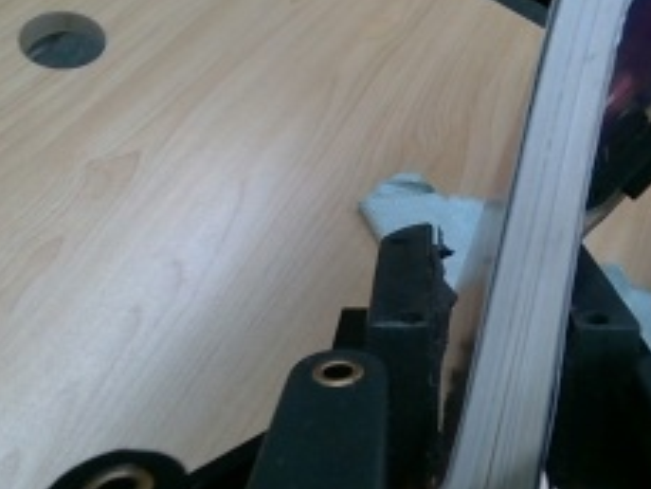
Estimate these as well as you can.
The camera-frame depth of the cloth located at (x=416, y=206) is 388 mm.
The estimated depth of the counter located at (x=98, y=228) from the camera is 360 mm.
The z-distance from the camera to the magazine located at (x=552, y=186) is 72 mm.
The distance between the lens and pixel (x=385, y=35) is 466 mm.
